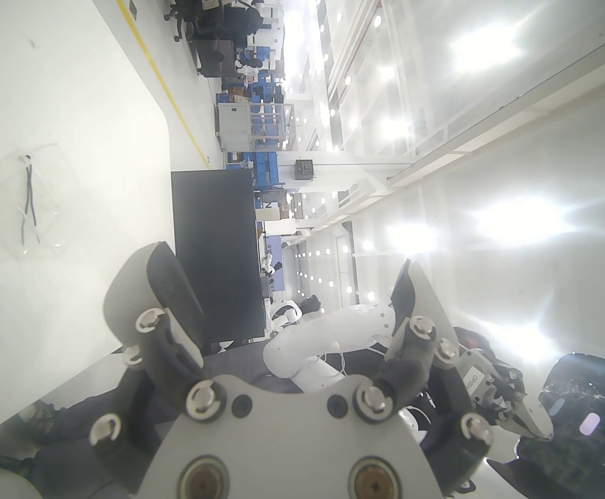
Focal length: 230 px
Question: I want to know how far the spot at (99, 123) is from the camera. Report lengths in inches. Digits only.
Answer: 14

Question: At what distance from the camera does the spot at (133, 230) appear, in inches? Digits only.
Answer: 18

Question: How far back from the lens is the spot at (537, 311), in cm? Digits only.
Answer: 301

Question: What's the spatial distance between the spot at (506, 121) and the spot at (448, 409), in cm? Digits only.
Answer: 438

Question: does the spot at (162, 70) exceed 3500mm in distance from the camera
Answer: No.

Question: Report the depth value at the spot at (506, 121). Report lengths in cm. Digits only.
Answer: 285

